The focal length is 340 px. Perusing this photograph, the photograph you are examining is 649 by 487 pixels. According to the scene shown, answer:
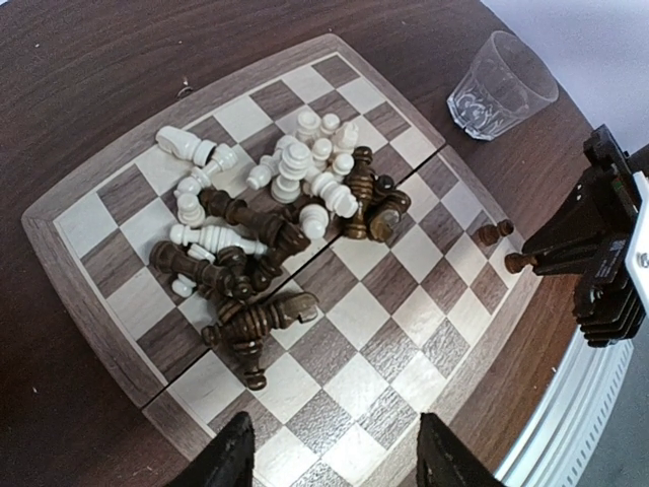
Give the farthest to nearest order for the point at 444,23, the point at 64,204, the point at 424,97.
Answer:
the point at 444,23
the point at 424,97
the point at 64,204

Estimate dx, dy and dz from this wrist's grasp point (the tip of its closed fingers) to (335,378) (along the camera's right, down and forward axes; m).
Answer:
(0.000, 0.019, 0.095)

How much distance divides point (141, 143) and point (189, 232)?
0.250 feet

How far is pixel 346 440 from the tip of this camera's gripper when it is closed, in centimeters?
10.3

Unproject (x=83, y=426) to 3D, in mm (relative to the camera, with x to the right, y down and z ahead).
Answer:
(-156, 108, 154)

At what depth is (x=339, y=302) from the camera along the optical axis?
0.20 m

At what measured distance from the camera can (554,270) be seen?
20.5 centimetres

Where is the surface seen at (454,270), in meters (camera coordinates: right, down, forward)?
(0.086, 0.012, 0.232)

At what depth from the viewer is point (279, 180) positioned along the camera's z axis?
19.3 centimetres

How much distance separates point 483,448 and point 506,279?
0.14 m

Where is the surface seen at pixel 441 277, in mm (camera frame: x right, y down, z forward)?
(74, 17, 227)

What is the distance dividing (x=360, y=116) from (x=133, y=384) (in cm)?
23.4

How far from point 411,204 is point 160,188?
166 millimetres

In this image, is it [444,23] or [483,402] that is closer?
[483,402]

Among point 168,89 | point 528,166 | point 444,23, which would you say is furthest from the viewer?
point 444,23

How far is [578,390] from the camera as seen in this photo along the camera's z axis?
0.908 ft

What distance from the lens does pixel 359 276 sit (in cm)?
20.9

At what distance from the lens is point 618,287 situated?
105 millimetres

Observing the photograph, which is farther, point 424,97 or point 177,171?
point 424,97

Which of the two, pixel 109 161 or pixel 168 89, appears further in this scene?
pixel 168 89

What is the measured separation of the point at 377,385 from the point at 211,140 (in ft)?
0.61

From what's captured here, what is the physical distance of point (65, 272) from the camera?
0.508 ft

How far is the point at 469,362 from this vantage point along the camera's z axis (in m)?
0.22

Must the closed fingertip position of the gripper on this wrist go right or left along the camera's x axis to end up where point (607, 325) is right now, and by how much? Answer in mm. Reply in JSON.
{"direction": "right", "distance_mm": 117}

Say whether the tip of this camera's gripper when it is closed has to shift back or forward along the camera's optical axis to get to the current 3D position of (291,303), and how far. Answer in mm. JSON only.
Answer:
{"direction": "forward", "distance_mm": 84}

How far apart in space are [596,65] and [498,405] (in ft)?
1.83

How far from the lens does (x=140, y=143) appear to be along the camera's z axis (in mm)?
188
